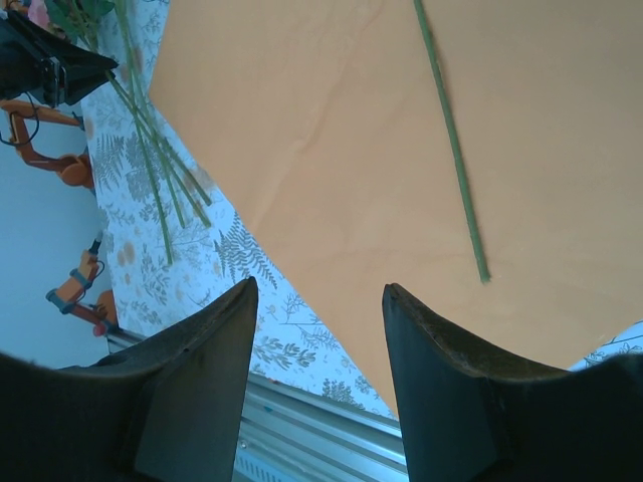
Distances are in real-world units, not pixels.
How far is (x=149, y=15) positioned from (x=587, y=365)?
0.61 meters

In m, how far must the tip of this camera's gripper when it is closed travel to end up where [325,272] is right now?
0.24

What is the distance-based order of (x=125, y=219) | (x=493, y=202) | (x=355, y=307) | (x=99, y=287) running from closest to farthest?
(x=493, y=202) → (x=355, y=307) → (x=125, y=219) → (x=99, y=287)

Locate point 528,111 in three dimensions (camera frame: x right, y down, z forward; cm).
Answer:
(13.1, -8.1, 25.0)

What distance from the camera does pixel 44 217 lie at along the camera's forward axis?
724mm

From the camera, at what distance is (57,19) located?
1.916ft

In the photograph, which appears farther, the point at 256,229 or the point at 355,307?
the point at 256,229

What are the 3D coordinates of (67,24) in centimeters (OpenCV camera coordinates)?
(-38.5, -32.3, 58.9)

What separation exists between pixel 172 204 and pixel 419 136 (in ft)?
1.26

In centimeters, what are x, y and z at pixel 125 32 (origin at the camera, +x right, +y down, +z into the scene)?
(-28.4, -29.6, 56.0)

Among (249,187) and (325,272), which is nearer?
(325,272)

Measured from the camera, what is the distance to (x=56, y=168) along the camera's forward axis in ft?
2.42

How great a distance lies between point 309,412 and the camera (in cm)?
43.6

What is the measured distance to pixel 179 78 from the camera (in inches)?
19.48

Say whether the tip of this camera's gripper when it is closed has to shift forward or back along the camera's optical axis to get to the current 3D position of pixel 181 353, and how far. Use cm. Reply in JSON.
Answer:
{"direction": "back", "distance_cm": 7.0}

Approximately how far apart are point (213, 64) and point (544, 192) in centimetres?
37.0

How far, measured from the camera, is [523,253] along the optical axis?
10.45 inches

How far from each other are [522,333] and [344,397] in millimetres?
193

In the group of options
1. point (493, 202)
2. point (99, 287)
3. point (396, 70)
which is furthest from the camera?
point (99, 287)

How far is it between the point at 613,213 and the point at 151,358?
258 millimetres

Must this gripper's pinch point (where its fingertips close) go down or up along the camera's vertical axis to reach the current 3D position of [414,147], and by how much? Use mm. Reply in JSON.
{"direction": "up", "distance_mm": 90}

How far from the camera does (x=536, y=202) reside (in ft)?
0.84

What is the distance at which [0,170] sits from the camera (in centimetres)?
67.6

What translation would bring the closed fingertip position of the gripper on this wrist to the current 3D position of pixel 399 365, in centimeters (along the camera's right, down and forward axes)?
(2.4, 1.8, -3.4)

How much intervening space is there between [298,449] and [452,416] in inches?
17.60

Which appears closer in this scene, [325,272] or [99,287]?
[325,272]

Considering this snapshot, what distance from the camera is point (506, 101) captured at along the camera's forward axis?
25.7 cm
